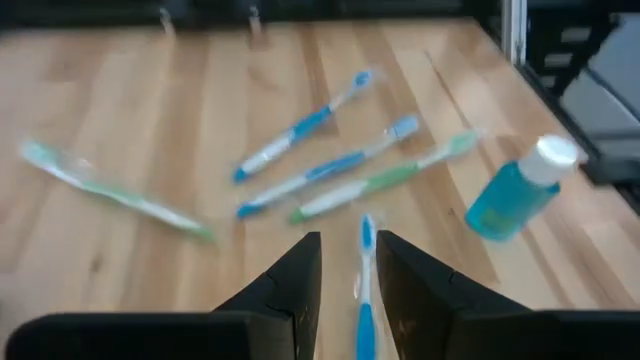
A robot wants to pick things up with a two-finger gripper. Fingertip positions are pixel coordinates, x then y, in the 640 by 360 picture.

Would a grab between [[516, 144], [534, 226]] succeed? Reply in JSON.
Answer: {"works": true}

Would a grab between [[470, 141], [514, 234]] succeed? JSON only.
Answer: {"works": false, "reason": "slips"}

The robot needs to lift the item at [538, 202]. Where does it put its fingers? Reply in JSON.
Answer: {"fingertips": [[512, 147], [545, 221]]}

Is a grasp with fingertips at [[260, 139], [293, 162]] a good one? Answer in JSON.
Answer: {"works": true}

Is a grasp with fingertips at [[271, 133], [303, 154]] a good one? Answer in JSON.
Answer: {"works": true}

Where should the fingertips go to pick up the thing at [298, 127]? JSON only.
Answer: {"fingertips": [[276, 132], [303, 150]]}

